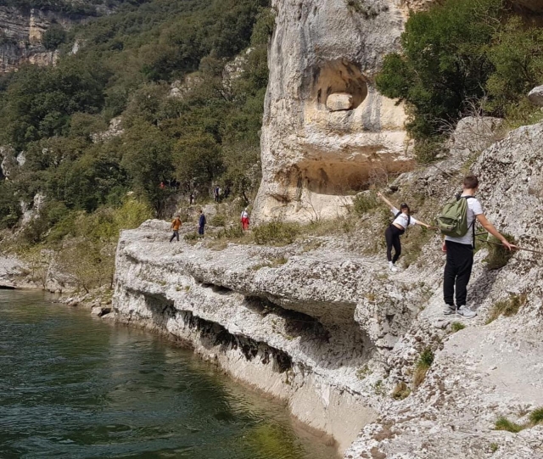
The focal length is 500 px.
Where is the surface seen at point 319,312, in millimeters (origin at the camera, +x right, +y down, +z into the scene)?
(1078, 1870, 11352)

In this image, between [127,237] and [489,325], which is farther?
[127,237]

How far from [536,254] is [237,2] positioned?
7052 centimetres

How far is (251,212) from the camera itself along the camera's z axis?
99.9 feet

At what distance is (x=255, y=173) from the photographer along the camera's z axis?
37.0m

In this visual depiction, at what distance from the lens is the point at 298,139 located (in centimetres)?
2502

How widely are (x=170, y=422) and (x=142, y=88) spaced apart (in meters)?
65.2

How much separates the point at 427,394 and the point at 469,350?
0.76 m

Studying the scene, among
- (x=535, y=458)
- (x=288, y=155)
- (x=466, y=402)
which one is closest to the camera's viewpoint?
(x=535, y=458)

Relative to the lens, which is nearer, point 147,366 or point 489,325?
point 489,325

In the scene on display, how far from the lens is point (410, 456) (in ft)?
14.0

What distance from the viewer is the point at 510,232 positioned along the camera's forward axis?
7039 millimetres

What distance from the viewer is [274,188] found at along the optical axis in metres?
27.4

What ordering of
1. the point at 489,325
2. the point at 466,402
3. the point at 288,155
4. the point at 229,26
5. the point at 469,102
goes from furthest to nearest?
the point at 229,26
the point at 288,155
the point at 469,102
the point at 489,325
the point at 466,402

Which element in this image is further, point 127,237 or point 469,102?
point 127,237

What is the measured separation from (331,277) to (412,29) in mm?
11875

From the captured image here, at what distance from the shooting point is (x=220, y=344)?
57.7 ft

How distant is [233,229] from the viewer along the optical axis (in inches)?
916

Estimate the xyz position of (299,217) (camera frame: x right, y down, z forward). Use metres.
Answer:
(1.48, -0.62, 26.36)

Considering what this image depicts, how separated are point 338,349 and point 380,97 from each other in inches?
555

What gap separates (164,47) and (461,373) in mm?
81151

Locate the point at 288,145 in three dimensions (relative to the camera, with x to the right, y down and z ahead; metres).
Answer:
(0.89, -4.28, 25.70)

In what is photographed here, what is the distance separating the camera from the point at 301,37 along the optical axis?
23750mm
